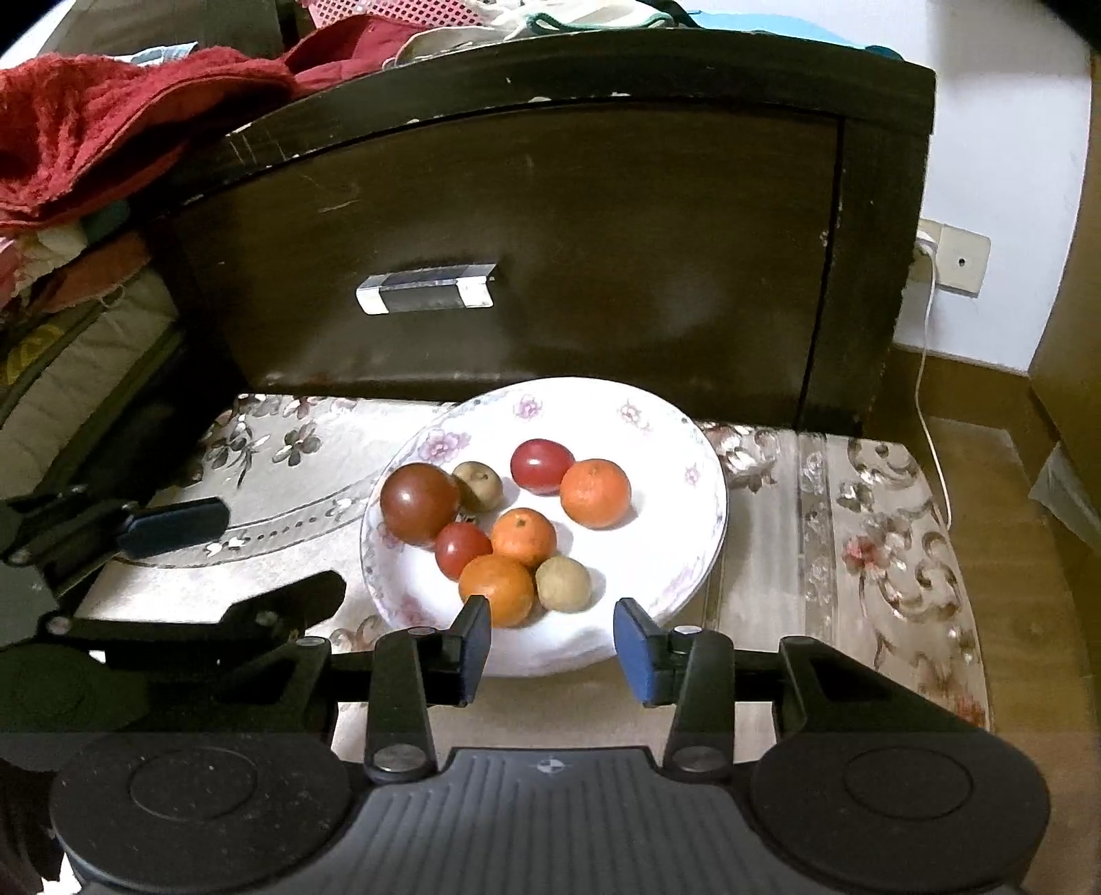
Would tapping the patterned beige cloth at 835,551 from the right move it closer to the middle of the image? Yes.
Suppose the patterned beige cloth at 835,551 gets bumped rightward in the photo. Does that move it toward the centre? No.
